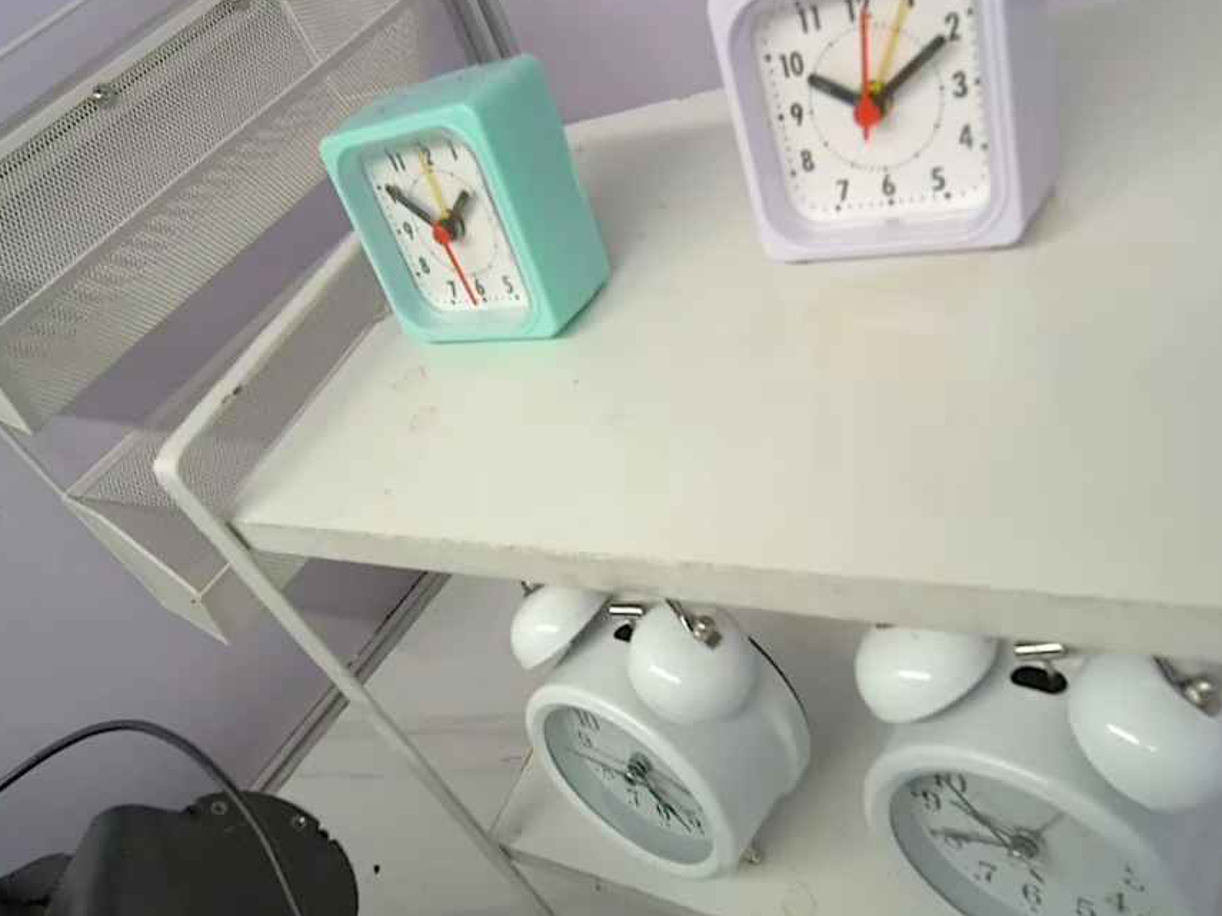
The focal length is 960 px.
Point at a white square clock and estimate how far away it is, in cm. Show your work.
Location: (879, 25)
Edge pixels: (723, 78), (1051, 57)
Apparent size = sqrt((1051 - 723)^2 + (78 - 57)^2) = 329 px
Real size ≈ 6.5 cm
Depth = focal length * real size / apparent size = 960 * 6.5 / 329 = 19.0 cm
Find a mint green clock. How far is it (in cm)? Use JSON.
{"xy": [450, 167], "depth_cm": 24.8}
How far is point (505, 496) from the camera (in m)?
0.22
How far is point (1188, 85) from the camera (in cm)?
21.7
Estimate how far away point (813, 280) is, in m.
0.23
